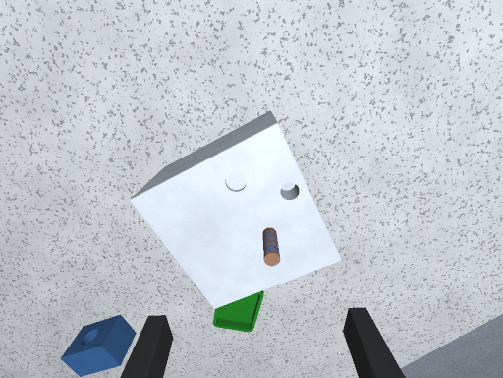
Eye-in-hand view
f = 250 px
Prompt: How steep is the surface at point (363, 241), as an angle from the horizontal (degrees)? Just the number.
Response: 0

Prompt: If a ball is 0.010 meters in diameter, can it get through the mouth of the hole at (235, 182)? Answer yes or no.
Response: Yes.

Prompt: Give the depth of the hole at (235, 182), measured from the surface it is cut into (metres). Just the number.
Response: 0.003

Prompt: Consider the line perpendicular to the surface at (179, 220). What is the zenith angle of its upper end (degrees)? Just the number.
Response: 0

